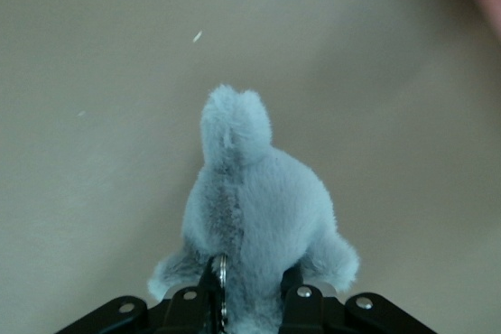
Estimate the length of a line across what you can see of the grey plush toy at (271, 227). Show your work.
True size ≈ 7.4 cm
Opposite edges: (187, 201), (357, 255)
Size in pixels = √((357 − 187)² + (255 − 201)²) = 178 px
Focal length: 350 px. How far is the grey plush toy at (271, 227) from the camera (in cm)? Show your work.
Depth = focal length × true size ÷ size in pixels = 350 × 7.4 ÷ 178 = 14.6 cm
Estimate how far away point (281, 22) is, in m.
0.304
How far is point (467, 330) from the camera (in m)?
0.423
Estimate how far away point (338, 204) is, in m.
0.363
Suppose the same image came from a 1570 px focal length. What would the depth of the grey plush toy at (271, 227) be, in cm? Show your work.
Depth = focal length × true size ÷ size in pixels = 1570 × 7.4 ÷ 178 = 65.3 cm
